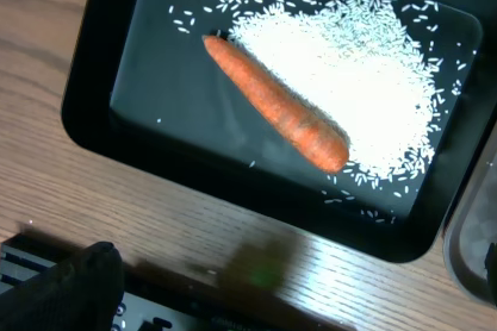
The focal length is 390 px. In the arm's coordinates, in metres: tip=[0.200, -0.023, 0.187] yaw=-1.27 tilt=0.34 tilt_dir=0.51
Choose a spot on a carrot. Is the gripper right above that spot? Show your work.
Carrot: pixel (314, 137)
Spot straight below the gripper: (319, 142)
Gap right in the image ≈ -0.004 m
Gap up in the image ≈ 0.004 m
Image right, in the arm's axes = (cos(yaw), sin(yaw)) = (cos(-1.27), sin(-1.27)) = (0.296, -0.955)
Image up, in the arm's axes = (-sin(yaw), cos(yaw)) = (0.955, 0.296)
Move = gap right · image right + gap up · image up = -0.004 · (0.296, -0.955) + 0.004 · (0.955, 0.296) = (0.003, 0.005) m
New position = tip + move = (0.200, -0.023) + (0.003, 0.005) = (0.203, -0.018) m
Length of the move = √(0.003² + 0.005²) = 0.006 m
Lined up (within 0.02 m)? 0.006 < 0.02, so yes
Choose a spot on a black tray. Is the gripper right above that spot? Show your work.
Black tray: pixel (112, 125)
Spot straight below the gripper: (319, 142)
Gap right in the image ≈ -0.163 m
Gap up in the image ≈ 0.007 m
Image right, in the arm's axes = (cos(yaw), sin(yaw)) = (cos(-1.27), sin(-1.27)) = (0.296, -0.955)
Image up, in the arm's axes = (-sin(yaw), cos(yaw)) = (0.955, 0.296)
Move = gap right · image right + gap up · image up = -0.163 · (0.296, -0.955) + 0.007 · (0.955, 0.296) = (-0.042, 0.158) m
New position = tip + move = (0.200, -0.023) + (-0.042, 0.158) = (0.158, 0.135) m
Length of the move = √((-0.042)² + 0.158²) = 0.163 m
Lined up (within 0.02 m)? 0.163 ≥ 0.02, so no
